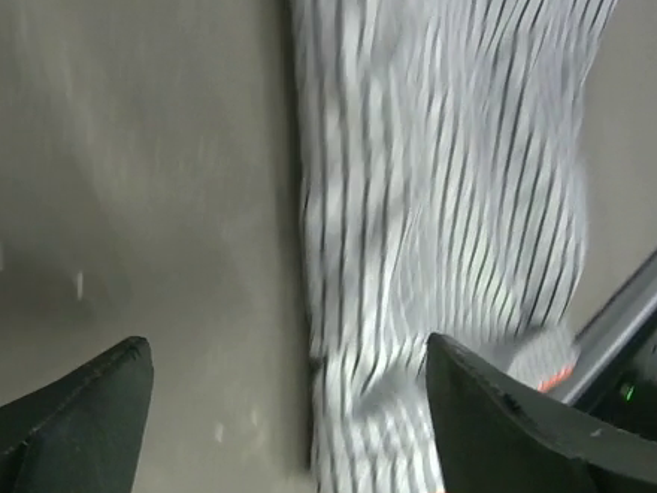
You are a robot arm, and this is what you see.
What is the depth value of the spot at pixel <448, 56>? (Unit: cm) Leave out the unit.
20.4

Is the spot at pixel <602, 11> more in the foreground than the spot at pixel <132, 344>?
No.

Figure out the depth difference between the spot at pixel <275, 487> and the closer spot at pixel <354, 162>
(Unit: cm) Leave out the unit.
4.2

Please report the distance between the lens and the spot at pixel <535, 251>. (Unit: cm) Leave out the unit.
26.2

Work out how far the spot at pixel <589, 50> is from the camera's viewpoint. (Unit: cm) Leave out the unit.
26.2

